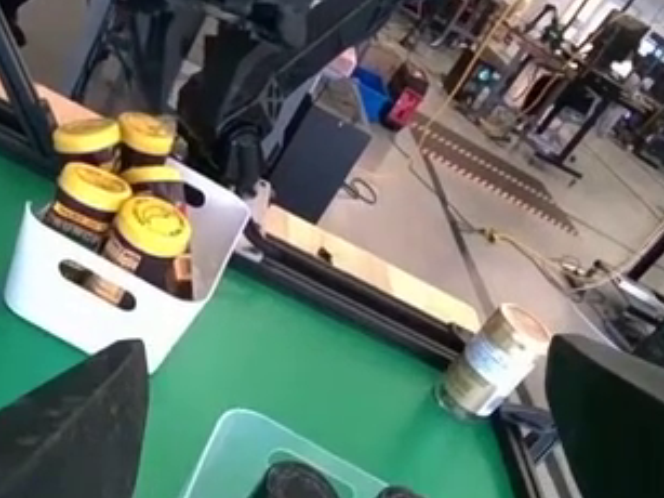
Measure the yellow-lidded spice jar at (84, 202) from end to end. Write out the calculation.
Actual span ~ 5.1 cm
Endpoints: (68, 234), (103, 170)
Apparent span = sqrt((103 - 68)**2 + (234 - 170)**2) = 73 px
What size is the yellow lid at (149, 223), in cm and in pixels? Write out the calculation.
Actual span ~ 5.0 cm
Endpoints: (121, 207), (187, 245)
Apparent span = sqrt((187 - 121)**2 + (245 - 207)**2) = 76 px
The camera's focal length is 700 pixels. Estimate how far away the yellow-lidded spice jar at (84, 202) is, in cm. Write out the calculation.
Depth = focal length * actual span / apparent span = 700 * 5.1 / 73 = 48.9 cm
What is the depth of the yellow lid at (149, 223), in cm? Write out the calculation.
Depth = focal length * actual span / apparent span = 700 * 5.0 / 76 = 46.1 cm
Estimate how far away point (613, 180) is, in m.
5.003
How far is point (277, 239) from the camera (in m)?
0.754
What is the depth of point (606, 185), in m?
4.994
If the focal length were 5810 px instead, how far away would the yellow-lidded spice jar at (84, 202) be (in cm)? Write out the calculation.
Depth = focal length * actual span / apparent span = 5810 * 5.1 / 73 = 405.9 cm
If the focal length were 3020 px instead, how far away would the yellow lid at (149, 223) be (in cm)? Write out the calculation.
Depth = focal length * actual span / apparent span = 3020 * 5.0 / 76 = 198.7 cm
